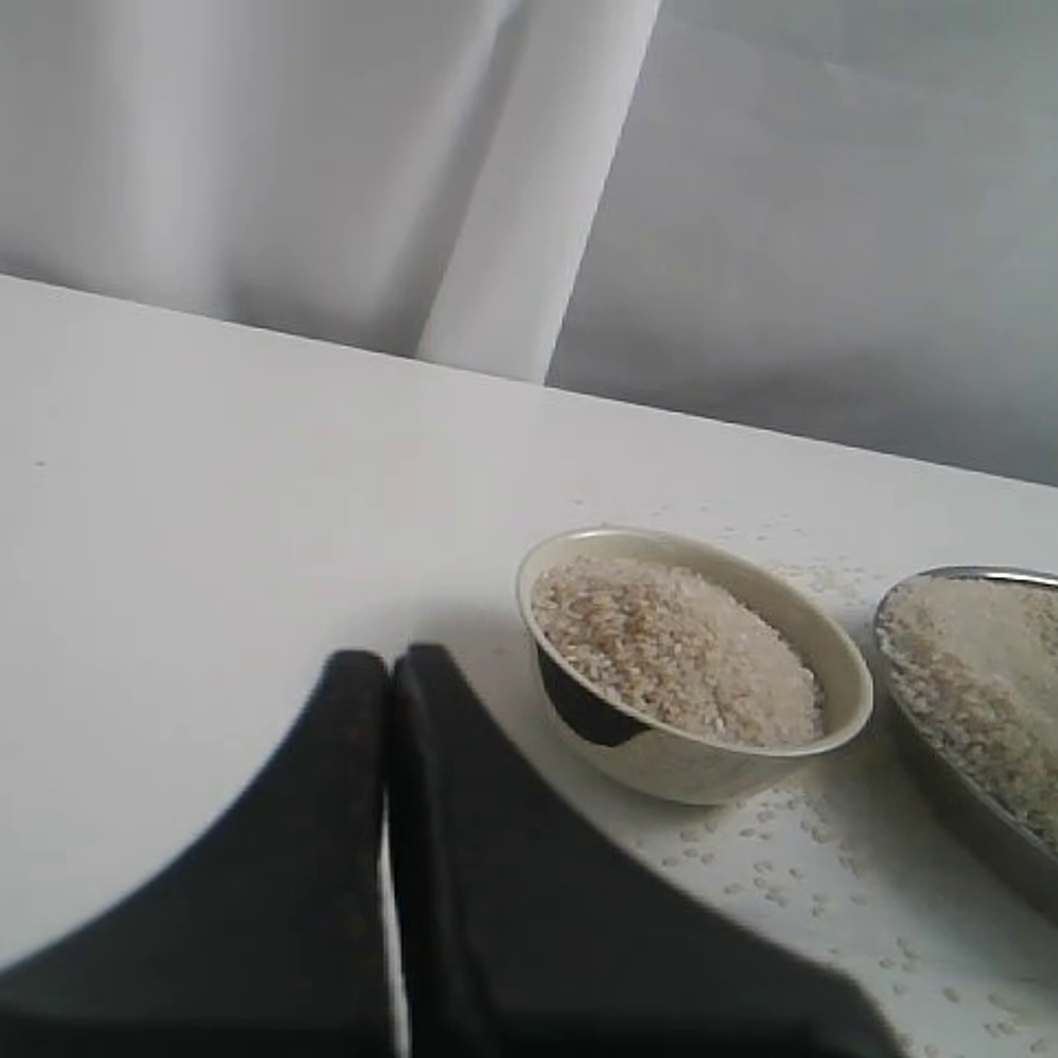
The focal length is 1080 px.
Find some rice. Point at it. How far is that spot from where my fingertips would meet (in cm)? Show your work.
Where the fingertips would meet: at (394, 769), depth ≈ 12.0 cm
Rice: at (671, 649), depth ≈ 39.7 cm
Ahead = object depth − fingertip depth = 39.7 − 12.0 = 27.7 cm
Right of the fingertips ≈ 10.5 cm
Down from the fingertips ≈ 3.0 cm
Total distance = √(ahead² + right² + down²) = √(27.7² + 10.5² + 3.0²) = 29.8 cm
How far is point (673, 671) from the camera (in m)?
0.39
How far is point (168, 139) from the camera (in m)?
0.65
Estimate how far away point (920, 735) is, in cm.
39.1
